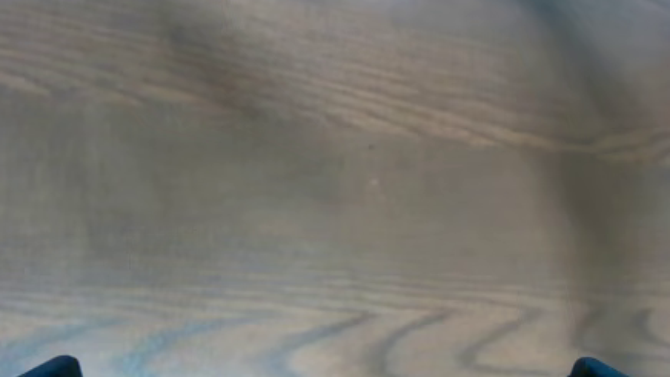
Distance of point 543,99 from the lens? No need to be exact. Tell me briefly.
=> Roughly 605 millimetres.
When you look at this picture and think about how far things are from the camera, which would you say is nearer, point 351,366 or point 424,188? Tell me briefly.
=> I'd say point 351,366.
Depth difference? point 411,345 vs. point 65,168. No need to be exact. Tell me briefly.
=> Roughly 63 millimetres.
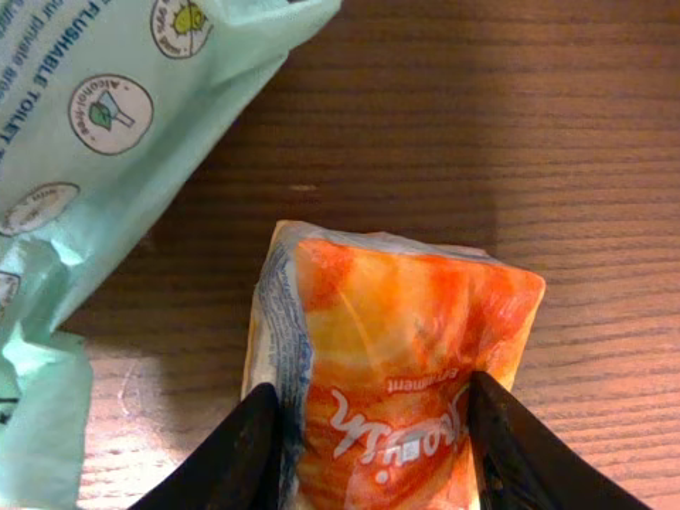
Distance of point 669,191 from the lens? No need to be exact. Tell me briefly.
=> Roughly 110 millimetres.
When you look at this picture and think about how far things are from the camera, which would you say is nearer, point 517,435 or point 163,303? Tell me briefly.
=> I'd say point 517,435.
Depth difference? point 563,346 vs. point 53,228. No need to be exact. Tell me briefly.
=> Roughly 38 millimetres.
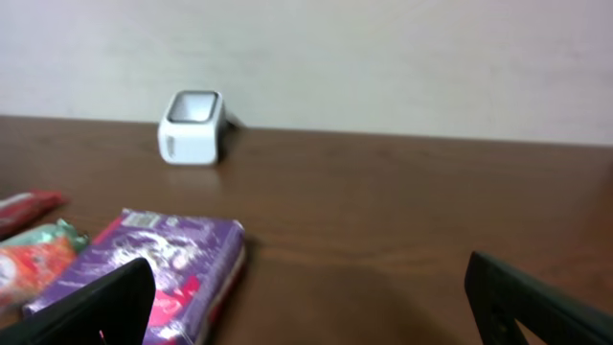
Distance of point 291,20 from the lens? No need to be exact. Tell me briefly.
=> Roughly 521 millimetres.
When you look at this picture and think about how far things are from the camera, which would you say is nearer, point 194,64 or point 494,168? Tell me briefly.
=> I'd say point 494,168.
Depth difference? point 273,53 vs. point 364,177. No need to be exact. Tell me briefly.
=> Roughly 87 millimetres.
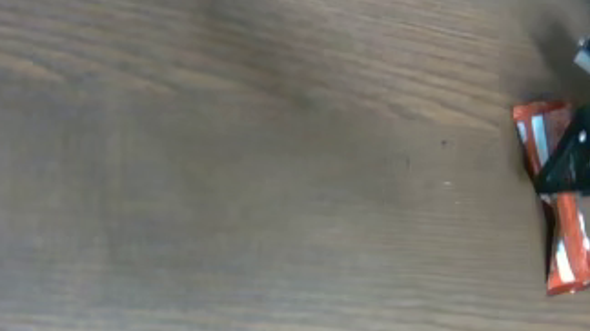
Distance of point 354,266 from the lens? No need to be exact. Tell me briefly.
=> Roughly 447 millimetres.
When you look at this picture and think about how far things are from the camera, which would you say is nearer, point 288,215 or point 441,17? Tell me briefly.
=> I'd say point 288,215.
